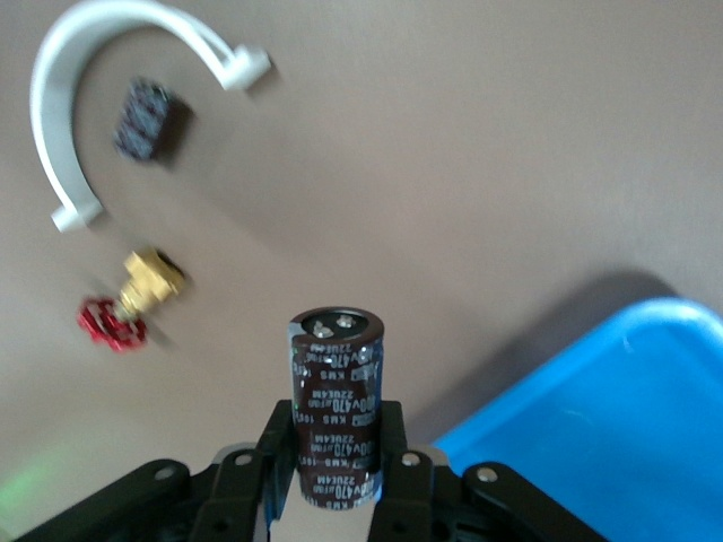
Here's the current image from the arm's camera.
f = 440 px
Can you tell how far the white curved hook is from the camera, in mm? From the viewpoint of this photo, the white curved hook is 312 millimetres away.
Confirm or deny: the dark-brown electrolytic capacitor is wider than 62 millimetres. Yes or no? no
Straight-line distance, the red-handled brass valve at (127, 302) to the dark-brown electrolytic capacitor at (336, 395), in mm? The red-handled brass valve and the dark-brown electrolytic capacitor sit about 253 millimetres from each other.
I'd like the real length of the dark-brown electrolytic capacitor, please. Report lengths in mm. The longest visible dimension of the dark-brown electrolytic capacitor is 65 millimetres.
